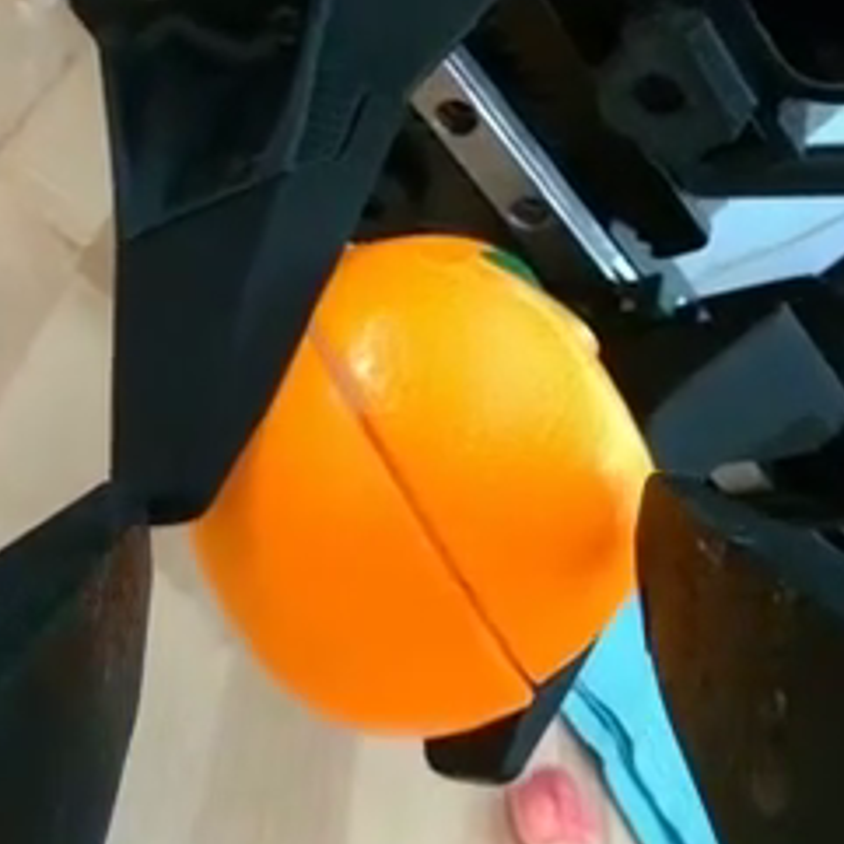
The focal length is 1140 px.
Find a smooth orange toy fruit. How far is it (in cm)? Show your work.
Position in the image: (411, 537)
Opposite edges: (326, 714), (553, 303)
Size in pixels = sqrt((553 - 326)^2 + (714 - 303)^2) = 470 px
Physical size ≈ 5.1 cm
Depth = focal length * physical size / size in pixels = 1140 * 5.1 / 470 = 12.4 cm
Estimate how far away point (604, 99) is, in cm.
16.4
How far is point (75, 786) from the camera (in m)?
0.076
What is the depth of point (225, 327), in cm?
12.0
